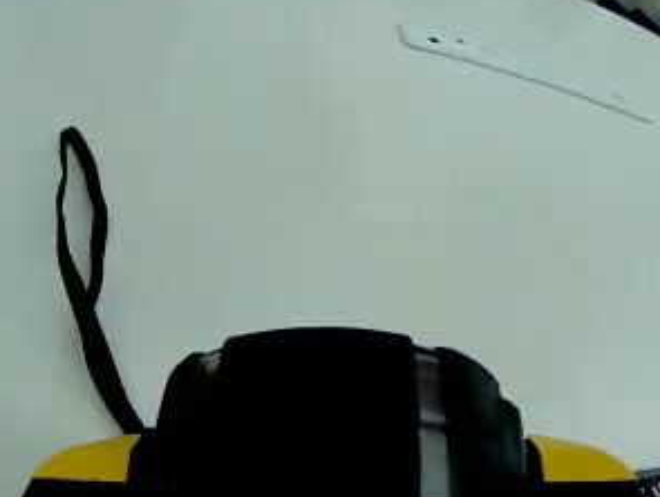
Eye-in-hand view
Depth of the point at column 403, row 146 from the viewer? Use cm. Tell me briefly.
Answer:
Around 27.1 cm.
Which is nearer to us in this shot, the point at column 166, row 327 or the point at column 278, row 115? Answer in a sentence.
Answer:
The point at column 166, row 327 is closer to the camera.
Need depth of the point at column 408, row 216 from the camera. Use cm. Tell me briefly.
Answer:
Close to 23.2 cm.
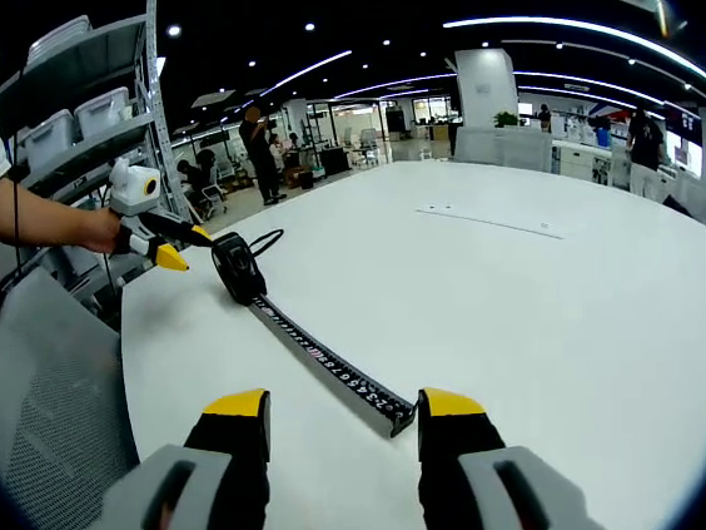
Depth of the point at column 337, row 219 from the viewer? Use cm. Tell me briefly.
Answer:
Around 55.4 cm.
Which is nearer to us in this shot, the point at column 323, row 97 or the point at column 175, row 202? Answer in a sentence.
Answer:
The point at column 175, row 202 is closer to the camera.
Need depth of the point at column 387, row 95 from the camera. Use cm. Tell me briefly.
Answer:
Close to 497.8 cm.
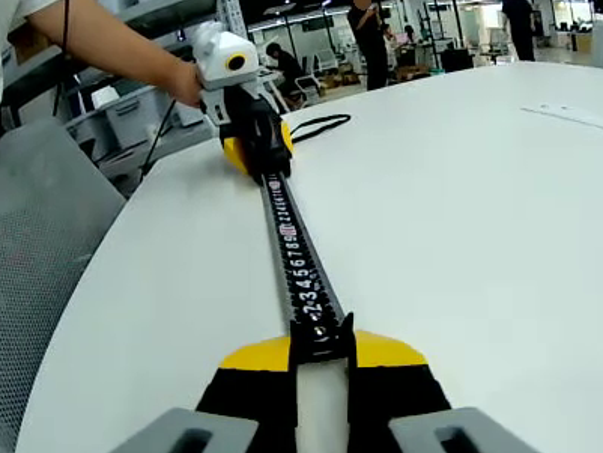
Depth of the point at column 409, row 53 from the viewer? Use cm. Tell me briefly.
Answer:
Around 400.2 cm.
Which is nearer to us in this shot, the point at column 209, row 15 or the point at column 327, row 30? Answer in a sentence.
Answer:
The point at column 209, row 15 is closer to the camera.
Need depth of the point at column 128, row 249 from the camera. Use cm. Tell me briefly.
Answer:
Close to 28.4 cm.
